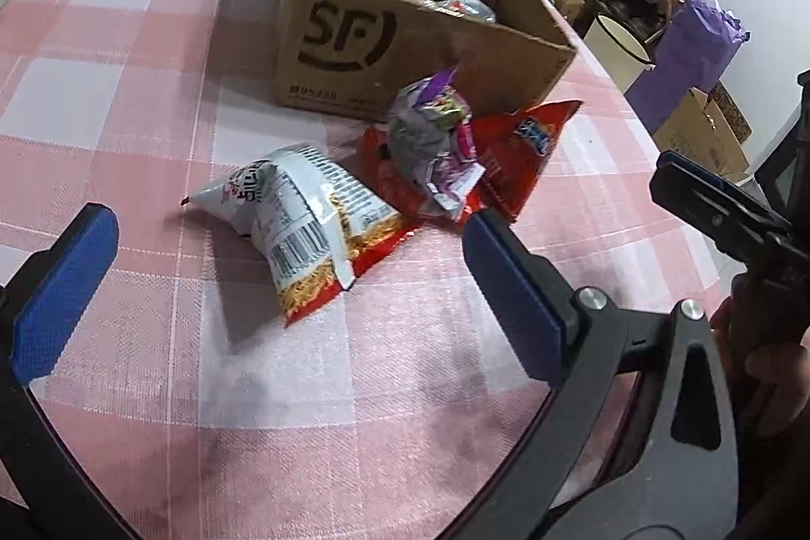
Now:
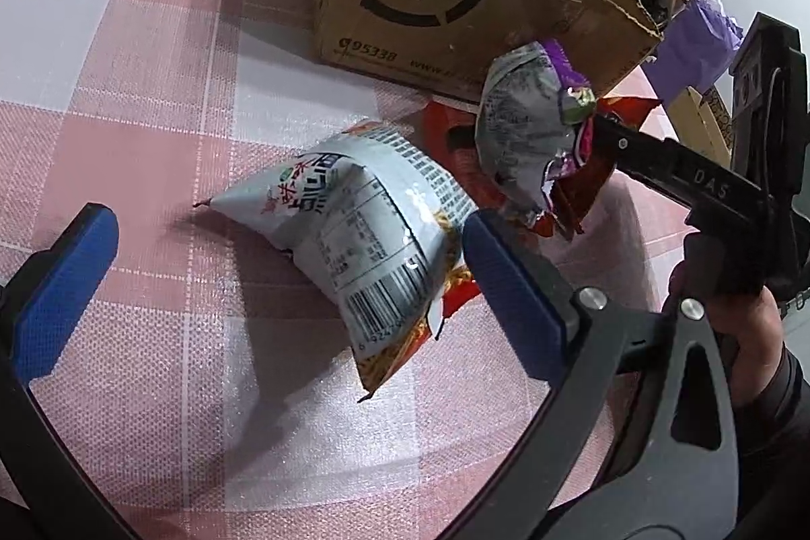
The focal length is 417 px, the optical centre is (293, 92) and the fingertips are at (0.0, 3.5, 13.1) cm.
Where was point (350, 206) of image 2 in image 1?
[270, 188]
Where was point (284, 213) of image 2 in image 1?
[235, 203]
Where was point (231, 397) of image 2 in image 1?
[205, 337]
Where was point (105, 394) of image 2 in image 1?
[119, 331]
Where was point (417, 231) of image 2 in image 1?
[315, 207]
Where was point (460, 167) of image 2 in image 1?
[381, 173]
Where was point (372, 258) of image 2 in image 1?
[282, 223]
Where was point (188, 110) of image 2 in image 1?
[181, 144]
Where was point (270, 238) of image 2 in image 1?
[234, 225]
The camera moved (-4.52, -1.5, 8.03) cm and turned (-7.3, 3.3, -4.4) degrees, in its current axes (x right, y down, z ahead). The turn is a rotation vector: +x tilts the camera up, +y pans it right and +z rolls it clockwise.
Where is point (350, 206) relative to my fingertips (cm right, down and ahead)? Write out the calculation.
Same point in image 1: (270, 188)
Lens distortion: small
Corrected for the turn = (270, 188) rotated by (7.3, -3.3, 4.4) degrees = (241, 131)
Parallax in x = 241 - 350 = -109 px
Pixels from centre = 241 - 293 = -52 px
Depth = (focal length * move right - pixels from centre * move ahead) / parallax = (417 * (-4.52) - (-52) * 8.03) / (-109) = (-1884.84 - (-417.56)) / (-109) = -1467.28 / (-109) = 13.5 cm
Right of the camera ≈ 1.9 cm
Down from the camera ≈ 3.8 cm
From the fingertips = (right, down, depth) - fingertips = (1.9, 3.8, 13.5) - (0.0, 3.5, 13.1) = (1.9, 0.3, 0.4) cm
Would the fingertips close on that exact spot? yes
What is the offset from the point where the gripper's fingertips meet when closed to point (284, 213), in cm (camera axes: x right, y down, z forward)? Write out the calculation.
Same point in image 1: (235, 203)
Lens distortion: small
Corrected for the turn = (235, 203) rotated by (7.3, -3.3, 4.4) degrees = (206, 143)
Parallax in x = 206 - 284 = -78 px
Pixels from centre = 206 - 293 = -87 px
Depth = (focal length * move right - pixels from centre * move ahead) / parallax = (417 * (-4.52) - (-87) * 8.03) / (-78) = (-1884.84 - (-698.61)) / (-78) = -1186.23 / (-78) = 15.2 cm
Right of the camera = (x - centre x) * depth / focal length = (284 - 293) * 15.2 / 417 = -0.3 cm
Down from the camera = (y - centre y) * depth / focal length = (213 - 92) * 15.2 / 417 = 4.4 cm
From the fingertips = (right, down, depth) - fingertips = (-0.3, 4.4, 15.2) - (0.0, 3.5, 13.1) = (-0.3, 0.9, 2.1) cm
Would the fingertips close on that exact spot? no
